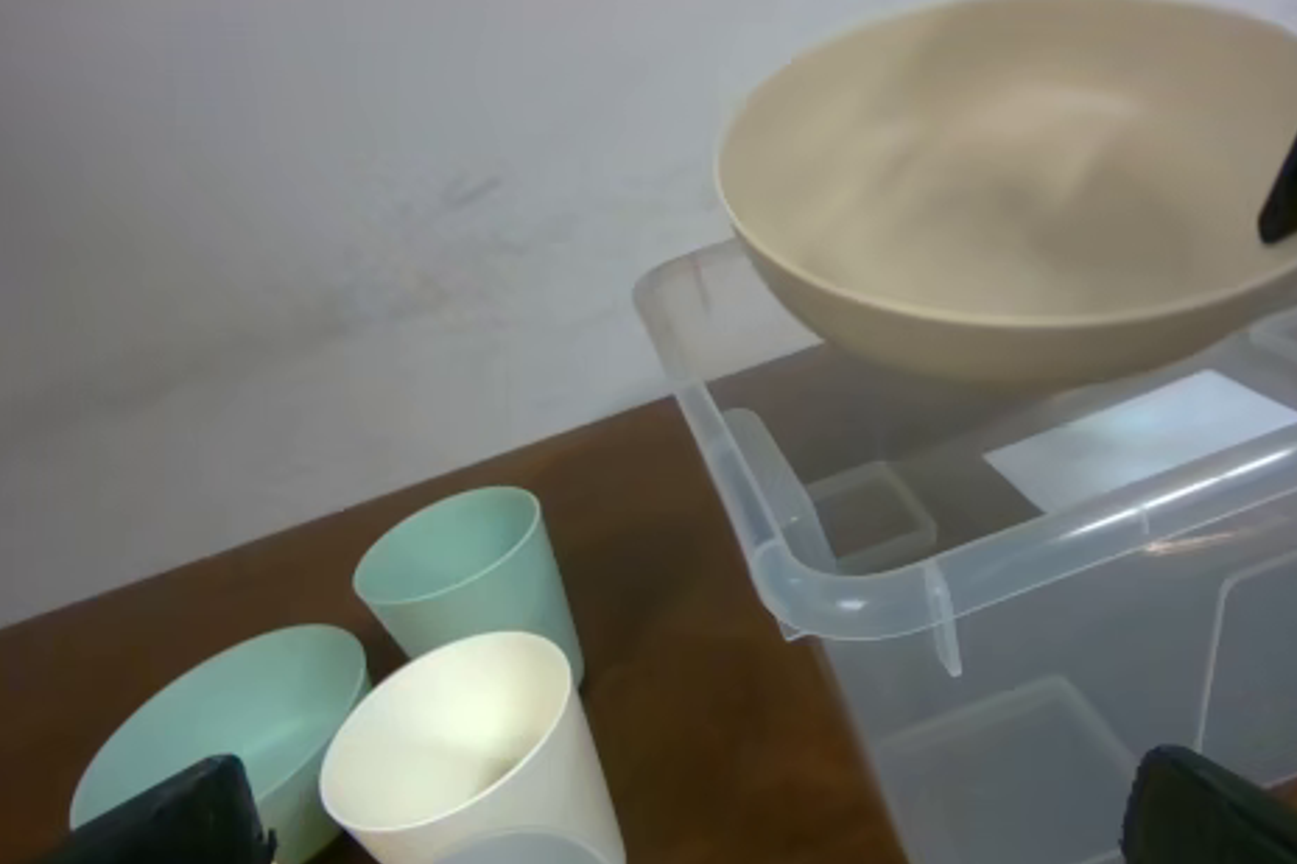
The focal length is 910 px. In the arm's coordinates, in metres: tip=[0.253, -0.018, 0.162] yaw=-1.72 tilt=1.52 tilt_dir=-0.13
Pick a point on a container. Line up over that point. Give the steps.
Container: pixel (1239, 557)
Where the gripper would land: below the picture
Error right in the picture ≈ 0.107 m
Error up in the picture ≈ 0.107 m
Picture right, in the arm's axes = (cos(yaw), sin(yaw)) = (cos(-1.72), sin(-1.72)) = (-0.149, -0.989)
Picture up, in the arm's axes = (-sin(yaw), cos(yaw)) = (0.989, -0.149)
Move = error right × picture right + error up × picture up = 0.107 × (-0.149, -0.989) + 0.107 × (0.989, -0.149) = (0.090, -0.122) m
New position = tip + move = (0.253, -0.018) + (0.090, -0.122) = (0.343, -0.140) m
Distance to move = √(0.090² + (-0.122)²) = 0.152 m
Lined up already (within 0.02 m)? 0.152 ≥ 0.02, so no
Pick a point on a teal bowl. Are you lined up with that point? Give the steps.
Teal bowl: pixel (258, 706)
Where the gripper would land: below the picture
Error right in the picture ≈ -0.259 m
Error up in the picture ≈ 0.242 m
Picture right, in the arm's axes = (cos(yaw), sin(yaw)) = (cos(-1.72), sin(-1.72)) = (-0.149, -0.989)
Picture up, in the arm's axes = (-sin(yaw), cos(yaw)) = (0.989, -0.149)
Move = error right × picture right + error up × picture up = -0.259 × (-0.149, -0.989) + 0.242 × (0.989, -0.149) = (0.278, 0.220) m
New position = tip + move = (0.253, -0.018) + (0.278, 0.220) = (0.531, 0.202) m
Distance to move = √(0.278² + 0.220²) = 0.355 m
Lined up (within 0.02 m)? 0.355 ≥ 0.02, so no
